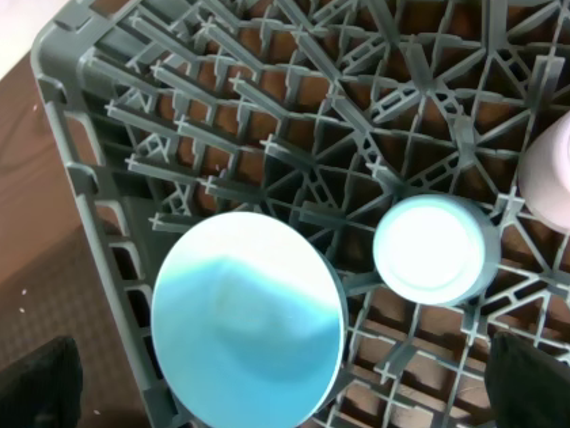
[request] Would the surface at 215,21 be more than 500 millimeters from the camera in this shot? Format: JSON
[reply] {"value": false}
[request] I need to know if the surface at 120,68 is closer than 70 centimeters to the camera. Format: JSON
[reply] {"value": true}
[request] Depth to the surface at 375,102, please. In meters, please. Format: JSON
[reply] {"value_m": 0.340}
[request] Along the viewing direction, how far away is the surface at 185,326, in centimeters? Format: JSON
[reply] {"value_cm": 27.3}
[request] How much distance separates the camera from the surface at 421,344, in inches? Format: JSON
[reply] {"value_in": 12.8}
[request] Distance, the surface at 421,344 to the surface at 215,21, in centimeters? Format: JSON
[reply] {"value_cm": 28.3}
